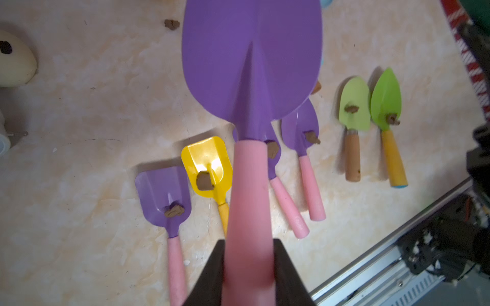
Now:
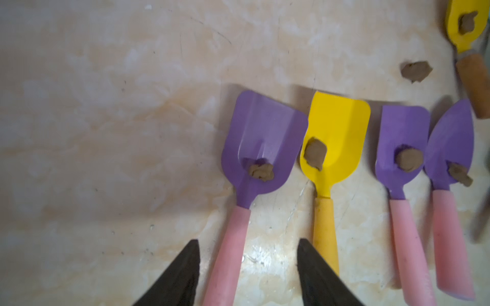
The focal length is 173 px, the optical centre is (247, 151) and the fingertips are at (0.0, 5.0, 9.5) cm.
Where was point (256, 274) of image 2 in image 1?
[200, 265]
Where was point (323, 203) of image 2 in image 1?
[221, 209]
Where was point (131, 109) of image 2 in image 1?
[80, 217]
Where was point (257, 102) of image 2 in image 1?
[149, 175]
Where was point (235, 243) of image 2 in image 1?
[174, 259]
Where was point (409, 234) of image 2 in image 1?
[282, 197]
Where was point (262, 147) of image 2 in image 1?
[169, 196]
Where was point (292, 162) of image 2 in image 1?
[188, 197]
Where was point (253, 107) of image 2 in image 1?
[149, 180]
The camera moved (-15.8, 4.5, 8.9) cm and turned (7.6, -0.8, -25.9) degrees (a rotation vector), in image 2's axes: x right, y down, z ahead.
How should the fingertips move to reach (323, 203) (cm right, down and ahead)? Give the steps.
Match in image 1: (221, 209)
Lens distortion: small
Corrected for the turn = (221, 209) rotated by (-7.6, 0.8, 25.9) degrees = (193, 217)
Shift in x = 193 − 323 = -130 px
Pixels from centre = 193 − 247 = -54 px
Depth = (focal length × move right − pixels from centre × move ahead) / shift = (173 × (-15.8) − (-54) × 8.9) / (-130) = (-2733.4 − (-480.6)) / (-130) = -2252.8 / (-130) = 17.3 cm
Right of the camera ≈ 7.6 cm
Down from the camera ≈ 4.9 cm
Offset = (right, down, depth) − fingertips = (7.6, 4.9, 17.3) − (0.0, 5.0, 9.5) = (7.6, -0.1, 7.8) cm
Between the fingers? no
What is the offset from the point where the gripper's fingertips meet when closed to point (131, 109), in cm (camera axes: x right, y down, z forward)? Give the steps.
Match in image 1: (80, 217)
Lens distortion: small
Corrected for the turn = (80, 217) rotated by (-7.6, 0.8, 25.9) degrees = (62, 160)
Shift in x = 62 − 131 = -69 px
Pixels from centre = 62 − 247 = -185 px
Depth = (focal length × move right − pixels from centre × move ahead) / shift = (173 × (-15.8) − (-185) × 8.9) / (-69) = (-2733.4 − (-1646.5)) / (-69) = -1086.9 / (-69) = 15.8 cm
Right of the camera ≈ -10.7 cm
Down from the camera ≈ -3.6 cm
Offset = (right, down, depth) − fingertips = (-10.7, -3.6, 15.8) − (0.0, 5.0, 9.5) = (-10.7, -8.6, 6.3) cm
Between the fingers? no
